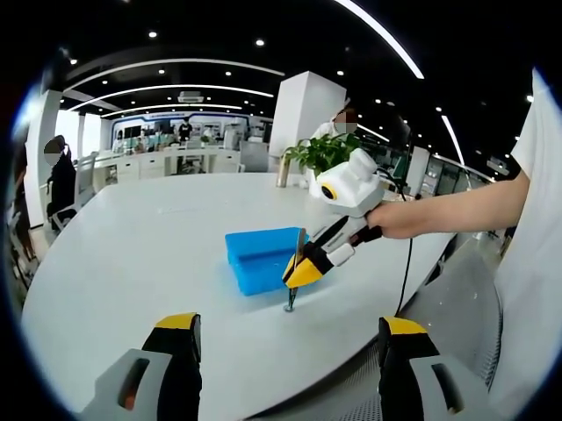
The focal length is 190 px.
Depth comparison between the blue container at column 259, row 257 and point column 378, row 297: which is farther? The blue container at column 259, row 257
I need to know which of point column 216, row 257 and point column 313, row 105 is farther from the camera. Point column 313, row 105
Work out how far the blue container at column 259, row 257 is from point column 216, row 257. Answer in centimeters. 9.0 cm
